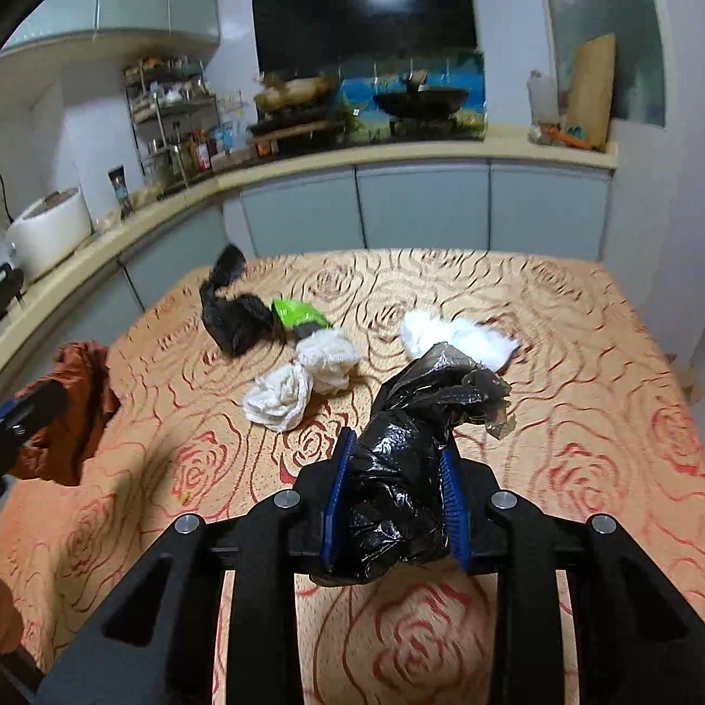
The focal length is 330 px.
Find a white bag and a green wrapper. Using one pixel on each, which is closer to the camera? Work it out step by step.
White bag: at (470, 340), depth ≈ 23.2 cm
Green wrapper: at (295, 314), depth ≈ 26.9 cm
Comparison: 23.2 < 26.9
Closer: white bag
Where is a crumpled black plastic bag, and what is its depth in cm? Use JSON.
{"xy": [398, 488], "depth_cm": 9.6}
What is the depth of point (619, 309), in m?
0.294
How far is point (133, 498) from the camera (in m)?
0.176
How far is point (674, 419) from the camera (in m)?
0.184
